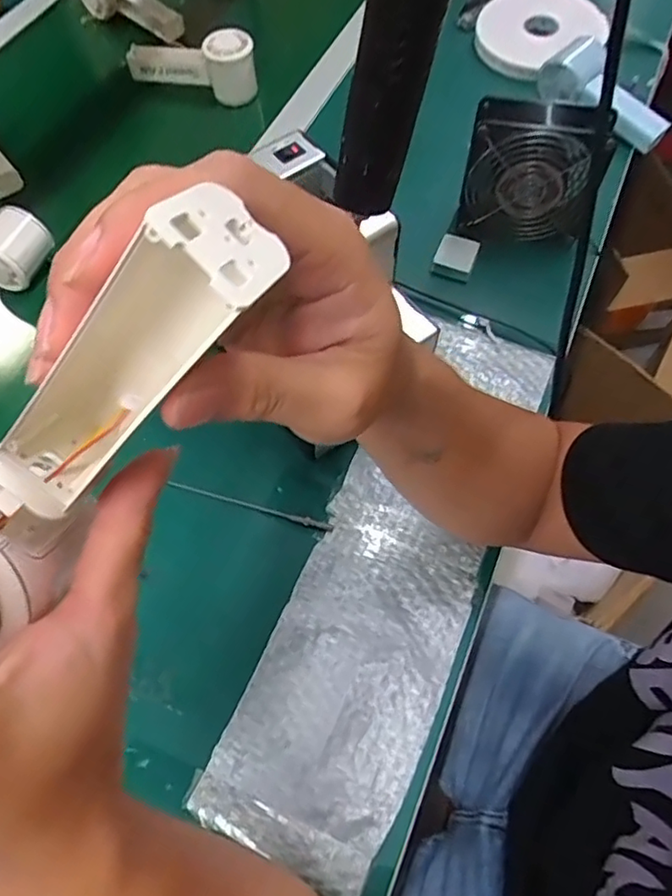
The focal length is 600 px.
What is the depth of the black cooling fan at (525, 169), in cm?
56.1
